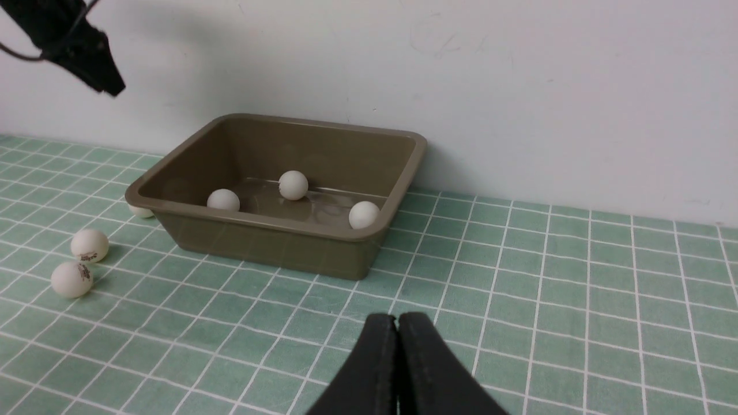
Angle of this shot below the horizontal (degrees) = 34
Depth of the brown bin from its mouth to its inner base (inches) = 4
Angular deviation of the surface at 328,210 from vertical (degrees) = 89
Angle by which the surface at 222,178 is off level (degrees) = 81
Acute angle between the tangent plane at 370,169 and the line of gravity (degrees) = 4
